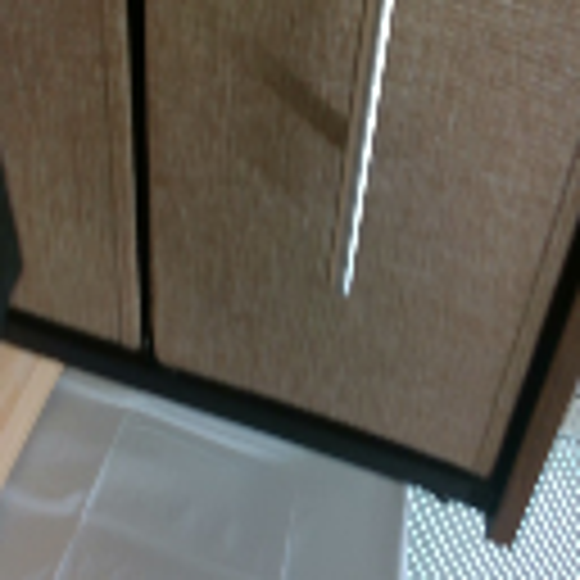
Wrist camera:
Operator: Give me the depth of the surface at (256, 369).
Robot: Estimated at 0.304 m.
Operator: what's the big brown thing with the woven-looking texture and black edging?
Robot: it looks like the front of a cabinet or similar piece of furniture.
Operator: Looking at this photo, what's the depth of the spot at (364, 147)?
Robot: It's about 0.208 m away.
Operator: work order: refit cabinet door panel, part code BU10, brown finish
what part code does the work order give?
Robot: it's BU10
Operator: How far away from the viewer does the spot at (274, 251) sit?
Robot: Its depth is about 0.271 m.
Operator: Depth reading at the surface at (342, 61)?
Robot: 0.226 m from the camera.
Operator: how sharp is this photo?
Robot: it's fairly blurry and low in detail.
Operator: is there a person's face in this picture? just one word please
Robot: no
